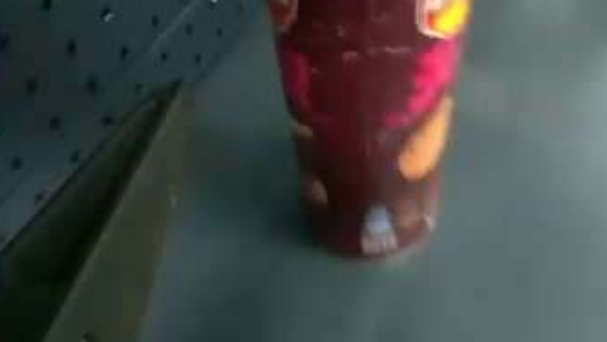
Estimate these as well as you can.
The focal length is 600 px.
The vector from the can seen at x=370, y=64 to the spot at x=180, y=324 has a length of 16.6 cm.
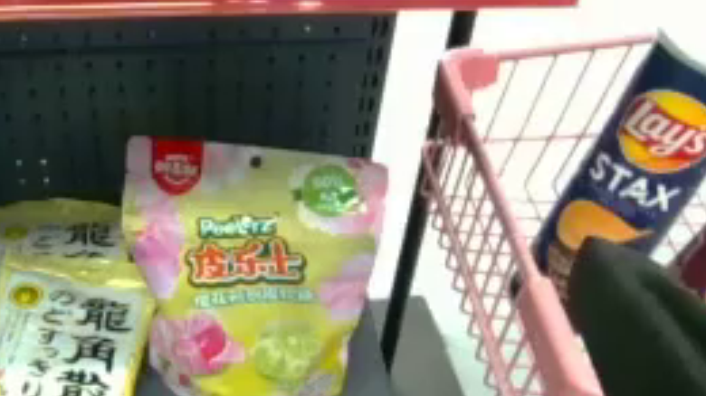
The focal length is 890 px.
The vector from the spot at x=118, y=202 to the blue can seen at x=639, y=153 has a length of 45.2 cm.
